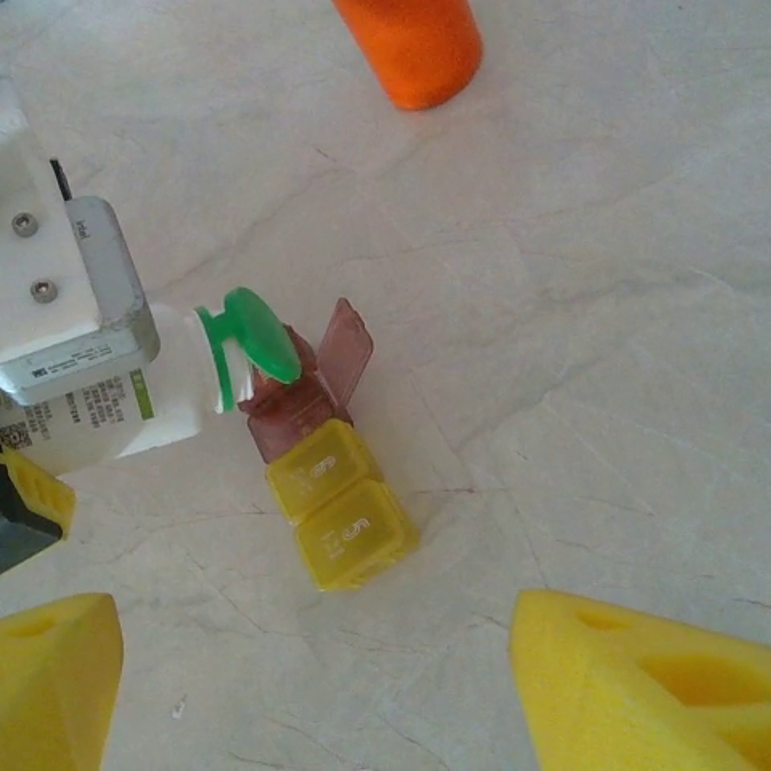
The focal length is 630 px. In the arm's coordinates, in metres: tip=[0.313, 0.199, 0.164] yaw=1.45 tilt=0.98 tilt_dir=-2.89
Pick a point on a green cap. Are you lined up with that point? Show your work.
Green cap: pixel (248, 320)
Spot straight below the gripper: (530, 648)
Error right in the image ≈ -0.063 m
Error up in the image ≈ 0.106 m
Image right, in the arm's axes = (cos(yaw), sin(yaw)) = (cos(1.45), sin(1.45)) = (0.121, 0.993)
Image up, in the arm's axes = (-sin(yaw), cos(yaw)) = (-0.993, 0.121)
Move = error right × image right + error up × image up = -0.063 × (0.121, 0.993) + 0.106 × (-0.993, 0.121) = (-0.113, -0.050) m
Target = tip + move = (0.313, 0.199) + (-0.113, -0.050) = (0.200, 0.149) m
Distance to move = √((-0.113)² + (-0.050)²) = 0.124 m
Lined up (within 0.02 m)? 0.124 ≥ 0.02, so no
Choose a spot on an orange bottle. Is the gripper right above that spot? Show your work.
Orange bottle: pixel (420, 47)
Spot straight below the gripper: (530, 648)
Error right in the image ≈ -0.002 m
Error up in the image ≈ 0.248 m
Image right, in the arm's axes = (cos(yaw), sin(yaw)) = (cos(1.45), sin(1.45)) = (0.121, 0.993)
Image up, in the arm's axes = (-sin(yaw), cos(yaw)) = (-0.993, 0.121)
Move = error right × image right + error up × image up = -0.002 × (0.121, 0.993) + 0.248 × (-0.993, 0.121) = (-0.247, 0.028) m
Target = tip + move = (0.313, 0.199) + (-0.247, 0.028) = (0.066, 0.227) m
Distance to move = √((-0.247)² + 0.028²) = 0.249 m
Lined up (within 0.02 m)? 0.249 ≥ 0.02, so no
